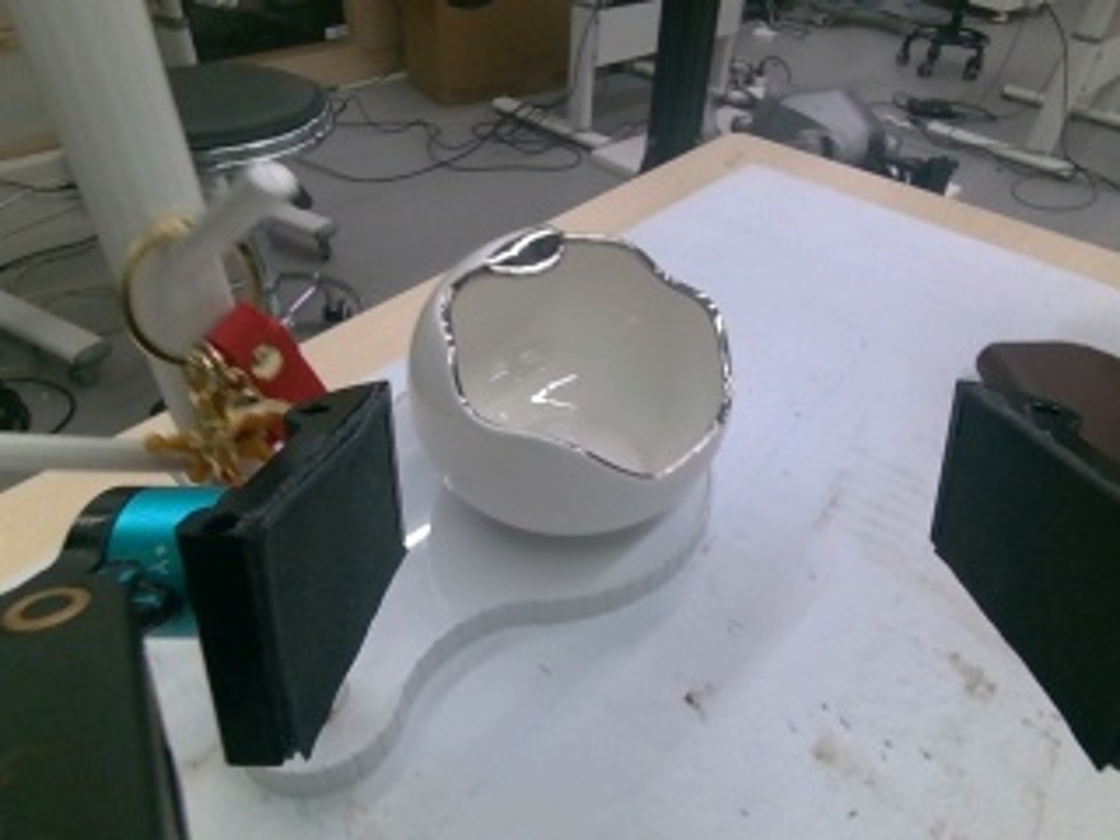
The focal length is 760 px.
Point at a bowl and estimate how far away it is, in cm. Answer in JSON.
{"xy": [579, 397], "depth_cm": 36.1}
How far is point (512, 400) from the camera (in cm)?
34.9
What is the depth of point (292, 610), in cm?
7.3
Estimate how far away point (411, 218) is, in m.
1.880
